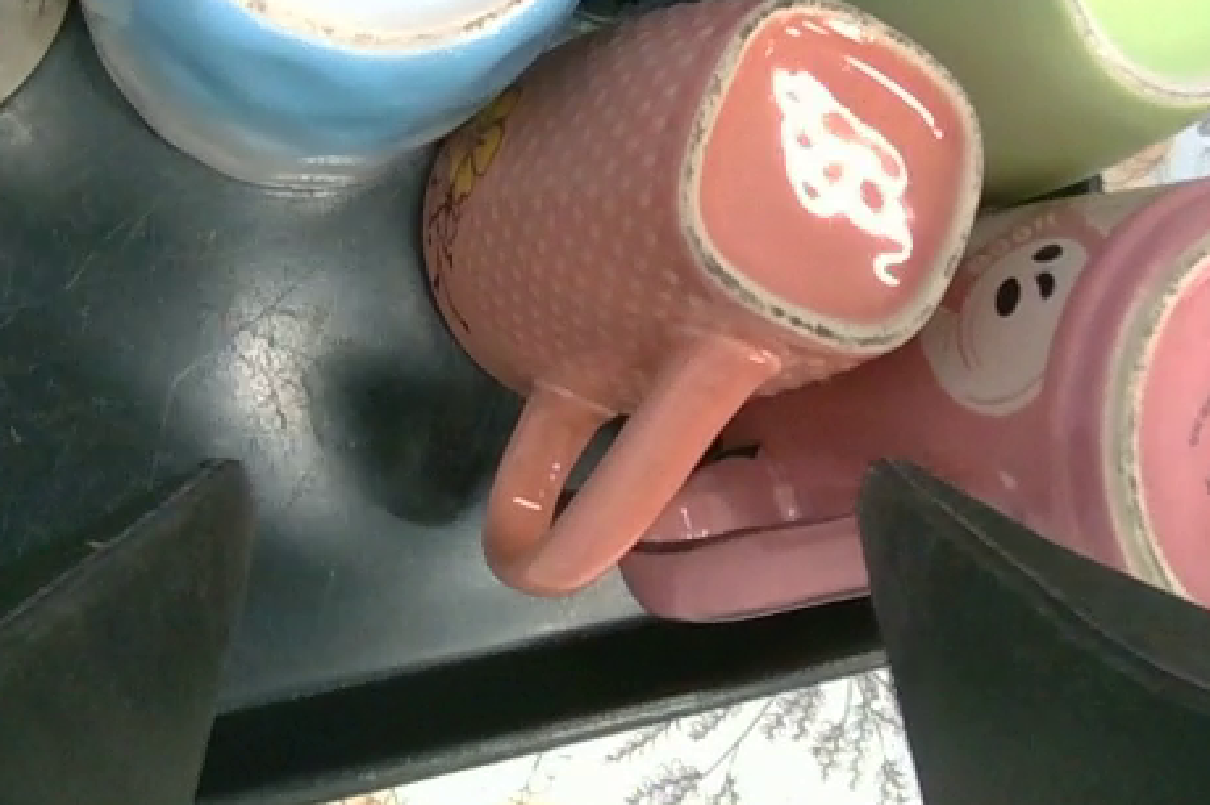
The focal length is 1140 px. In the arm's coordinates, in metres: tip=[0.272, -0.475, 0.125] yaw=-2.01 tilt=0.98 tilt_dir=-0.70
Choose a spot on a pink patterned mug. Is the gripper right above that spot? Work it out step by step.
Pink patterned mug: pixel (703, 201)
Going straight down, the gripper lands at: (397, 434)
Error right in the picture ≈ 0.021 m
Error up in the picture ≈ 0.038 m
Picture right, in the arm's axes = (cos(yaw), sin(yaw)) = (cos(-2.01), sin(-2.01)) = (-0.425, -0.905)
Picture up, in the arm's axes = (-sin(yaw), cos(yaw)) = (0.905, -0.425)
Move = error right × picture right + error up × picture up = 0.021 × (-0.425, -0.905) + 0.038 × (0.905, -0.425) = (0.025, -0.035) m
Target = tip + move = (0.272, -0.475) + (0.025, -0.035) = (0.297, -0.510) m
Distance to move = √(0.025² + (-0.035)²) = 0.043 m
Lined up (within 0.02 m)? 0.043 ≥ 0.02, so no
